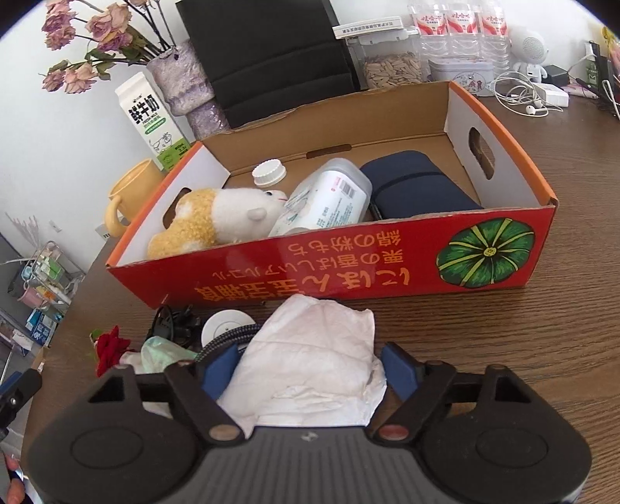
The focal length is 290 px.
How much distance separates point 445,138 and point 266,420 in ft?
1.09

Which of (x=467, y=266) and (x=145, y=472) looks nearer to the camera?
(x=145, y=472)

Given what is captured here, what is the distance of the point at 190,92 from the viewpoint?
440 millimetres

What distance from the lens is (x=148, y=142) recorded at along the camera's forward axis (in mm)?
474

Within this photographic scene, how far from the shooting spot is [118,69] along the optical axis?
0.47 metres

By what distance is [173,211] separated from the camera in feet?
0.95

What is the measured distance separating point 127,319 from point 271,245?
23.0 cm

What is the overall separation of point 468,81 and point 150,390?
20.84 inches

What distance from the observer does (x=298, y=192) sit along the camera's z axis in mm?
212

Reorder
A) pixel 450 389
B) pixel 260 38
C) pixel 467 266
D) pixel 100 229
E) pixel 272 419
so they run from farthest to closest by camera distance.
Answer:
pixel 100 229 > pixel 260 38 > pixel 467 266 > pixel 272 419 > pixel 450 389

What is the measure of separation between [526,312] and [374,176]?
0.505ft

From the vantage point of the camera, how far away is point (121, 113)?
0.59 m

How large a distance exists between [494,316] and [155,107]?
2.054 feet

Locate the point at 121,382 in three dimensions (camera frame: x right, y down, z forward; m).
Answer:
(-0.057, 0.031, 0.070)

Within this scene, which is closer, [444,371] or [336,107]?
[444,371]

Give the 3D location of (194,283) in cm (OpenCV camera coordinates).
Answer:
(-8.5, 0.3, 20.0)

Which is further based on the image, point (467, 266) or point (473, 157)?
point (473, 157)

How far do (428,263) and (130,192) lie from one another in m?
0.42

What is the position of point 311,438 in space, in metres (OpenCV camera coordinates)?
(0.000, 0.033, 0.054)

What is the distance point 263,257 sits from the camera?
0.535 ft

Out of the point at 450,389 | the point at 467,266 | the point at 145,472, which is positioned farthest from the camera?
the point at 467,266

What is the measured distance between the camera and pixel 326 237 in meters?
0.14

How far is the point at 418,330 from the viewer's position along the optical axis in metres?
0.17
